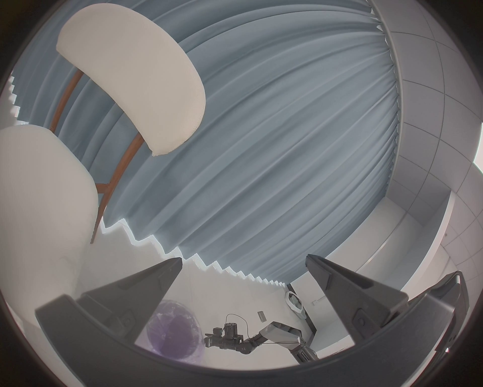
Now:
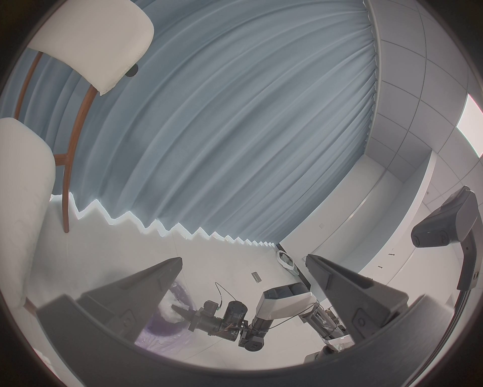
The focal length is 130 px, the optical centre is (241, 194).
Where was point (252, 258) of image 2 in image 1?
[261, 296]
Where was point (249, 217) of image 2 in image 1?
[265, 256]
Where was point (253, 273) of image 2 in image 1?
[259, 312]
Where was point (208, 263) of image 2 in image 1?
[218, 296]
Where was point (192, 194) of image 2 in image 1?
[215, 232]
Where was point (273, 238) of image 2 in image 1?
[284, 278]
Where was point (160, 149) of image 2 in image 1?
[193, 189]
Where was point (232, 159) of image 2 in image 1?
[257, 206]
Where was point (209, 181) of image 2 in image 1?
[233, 222]
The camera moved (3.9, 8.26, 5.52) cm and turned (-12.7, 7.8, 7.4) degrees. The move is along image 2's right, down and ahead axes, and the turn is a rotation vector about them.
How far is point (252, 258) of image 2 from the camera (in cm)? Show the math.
Same point in image 1: (261, 296)
Lens distortion: too large to triangulate
Depth by eye ~ 143.9 cm
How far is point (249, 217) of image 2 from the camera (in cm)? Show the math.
Same point in image 1: (265, 256)
Lens distortion: small
Without the rotation = (265, 256) rotated by (12.7, -7.8, -7.4) degrees = (251, 221)
Parallax in y = 221 - 217 = 4 px, too small to triangulate
Depth by eye ~ 126.4 cm
